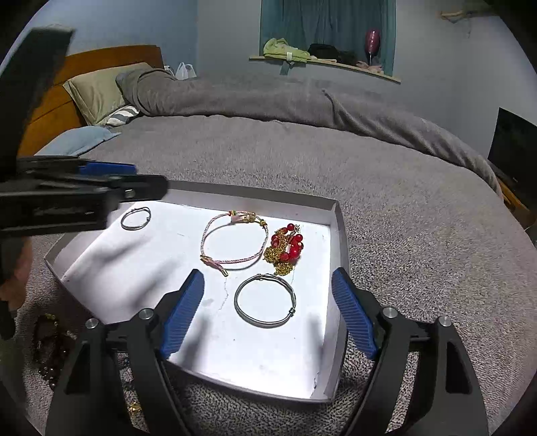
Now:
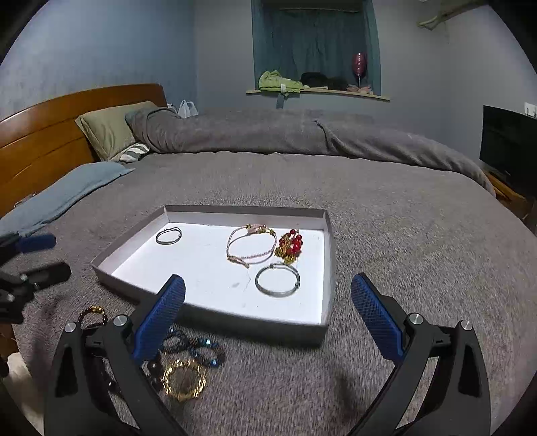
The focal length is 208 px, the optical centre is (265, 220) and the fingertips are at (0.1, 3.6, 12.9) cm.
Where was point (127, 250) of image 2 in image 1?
[86, 238]
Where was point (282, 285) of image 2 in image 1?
[270, 310]
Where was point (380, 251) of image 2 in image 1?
[400, 265]
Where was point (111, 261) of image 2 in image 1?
[67, 253]
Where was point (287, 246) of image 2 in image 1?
[281, 248]
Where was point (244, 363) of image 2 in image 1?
[214, 418]
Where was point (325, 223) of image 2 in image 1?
[333, 218]
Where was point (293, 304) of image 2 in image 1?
[285, 339]
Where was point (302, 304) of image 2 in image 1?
[297, 339]
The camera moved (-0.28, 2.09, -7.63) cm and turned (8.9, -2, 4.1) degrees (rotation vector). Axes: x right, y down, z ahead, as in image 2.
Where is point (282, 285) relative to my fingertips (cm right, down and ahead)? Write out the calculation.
Match in image 1: (270, 310)
Lens distortion: small
With the camera's turn undone = (270, 310) rotated by (-8.9, 2, -4.1) degrees = (286, 351)
Parallax in y = 351 - 285 = 66 px
Pixels from centre = 351 - 220 = 131 px
Depth = (focal length * move down - pixels from centre * move ahead) / parallax = (208 * 2.09 - 131 * (-7.63)) / 66 = (434.72 - (-999.53)) / 66 = 1434.25 / 66 = 21.7 cm
Right of the camera ≈ 1.8 cm
Down from the camera ≈ 7.1 cm
Offset = (right, down, depth) - fingertips = (1.8, 7.1, 21.7) - (0.1, 3.6, 12.9) = (1.7, 3.5, 8.8) cm
Between the fingers? no
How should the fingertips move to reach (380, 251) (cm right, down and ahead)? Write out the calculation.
Match in image 1: (400, 265)
Lens distortion: too large to triangulate
Depth by eye ≈ 24.0 cm
Right of the camera ≈ 15.0 cm
Down from the camera ≈ 4.1 cm
Offset = (right, down, depth) - fingertips = (15.0, 4.1, 24.0) - (0.1, 3.6, 12.9) = (14.9, 0.5, 11.1) cm
Between the fingers? no
